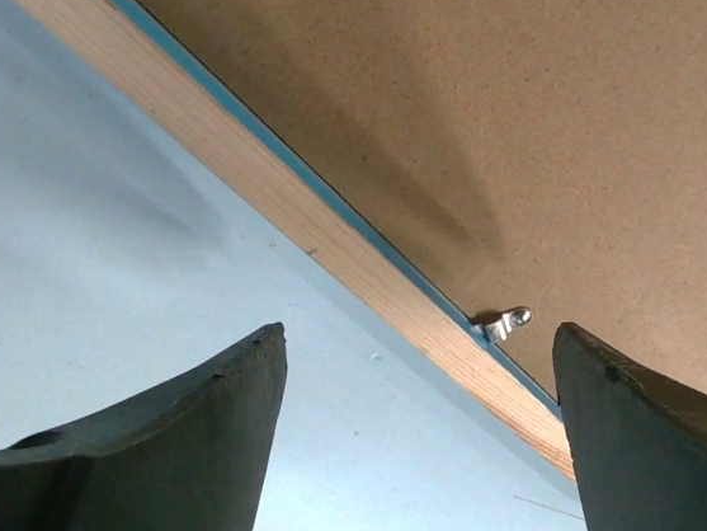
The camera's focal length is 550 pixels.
- Taking depth into account, what's the distance between pixel x=321, y=471 and the small metal clip at x=502, y=324 in mm? Answer in JSON.
- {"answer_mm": 100}
- From where this photo was taken, how far away is the small metal clip at x=502, y=324 in mm? Answer in JSON.
- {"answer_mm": 172}
- Looking at this photo, what's the depth of pixel x=475, y=85 in mm? Answer in JSON.
- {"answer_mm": 135}
- For this image, is pixel x=171, y=416 less than 40 millimetres away from the camera? Answer in JSON.
- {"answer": false}
- Between pixel x=241, y=447 and pixel x=283, y=308, what's closest to the camera? Answer in JSON.
- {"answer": "pixel x=241, y=447"}
- For this photo, is pixel x=187, y=50 or pixel x=321, y=471 closer to the camera? Answer in JSON.
- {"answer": "pixel x=187, y=50"}
- Estimate how far from the lens pixel x=614, y=23 is. In mm, please. Answer in JSON.
- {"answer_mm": 127}
